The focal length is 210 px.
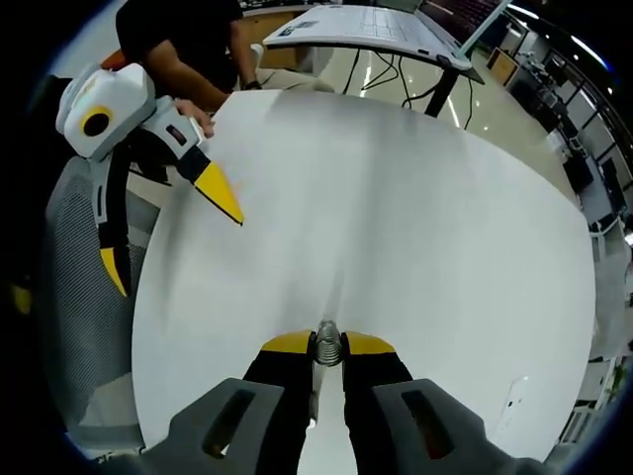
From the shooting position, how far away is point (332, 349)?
3.99 inches

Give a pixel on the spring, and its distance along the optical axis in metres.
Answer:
(326, 341), 0.106 metres

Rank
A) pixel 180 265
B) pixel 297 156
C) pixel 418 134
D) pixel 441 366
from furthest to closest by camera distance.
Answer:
pixel 418 134
pixel 297 156
pixel 180 265
pixel 441 366

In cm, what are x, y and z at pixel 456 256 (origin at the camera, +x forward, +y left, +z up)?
(22.3, -16.4, -1.8)

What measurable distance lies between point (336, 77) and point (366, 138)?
1.82 m

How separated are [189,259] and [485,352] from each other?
1.294 ft

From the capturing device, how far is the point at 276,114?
0.942ft

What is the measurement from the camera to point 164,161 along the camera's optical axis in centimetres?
11.9

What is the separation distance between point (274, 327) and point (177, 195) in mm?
225

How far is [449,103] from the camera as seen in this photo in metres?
1.49

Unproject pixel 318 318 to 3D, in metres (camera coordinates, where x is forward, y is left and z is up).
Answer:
(0.200, 0.005, -0.076)

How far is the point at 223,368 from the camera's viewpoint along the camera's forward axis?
178 millimetres

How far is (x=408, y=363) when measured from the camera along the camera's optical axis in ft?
0.61

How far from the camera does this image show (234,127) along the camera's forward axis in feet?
0.92

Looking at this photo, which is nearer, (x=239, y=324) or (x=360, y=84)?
(x=239, y=324)

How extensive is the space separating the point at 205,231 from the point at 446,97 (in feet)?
1.82

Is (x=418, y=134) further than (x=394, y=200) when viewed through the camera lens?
Yes

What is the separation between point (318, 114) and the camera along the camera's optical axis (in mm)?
288
